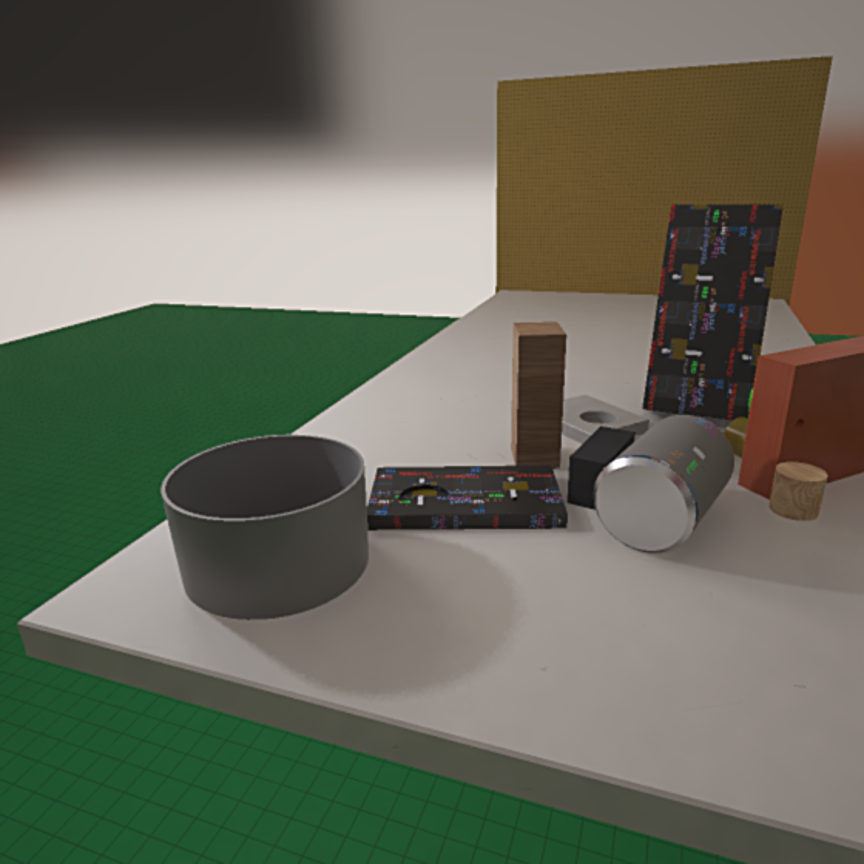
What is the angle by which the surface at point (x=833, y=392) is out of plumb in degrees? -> 0
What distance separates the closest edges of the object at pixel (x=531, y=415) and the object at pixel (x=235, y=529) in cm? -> 17
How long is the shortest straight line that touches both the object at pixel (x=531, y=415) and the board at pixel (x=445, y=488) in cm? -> 2
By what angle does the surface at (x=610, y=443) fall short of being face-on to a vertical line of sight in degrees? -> 1
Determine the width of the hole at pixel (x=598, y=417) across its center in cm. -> 4
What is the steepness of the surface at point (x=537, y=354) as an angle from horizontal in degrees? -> 90
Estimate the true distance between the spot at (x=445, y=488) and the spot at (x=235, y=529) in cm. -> 21
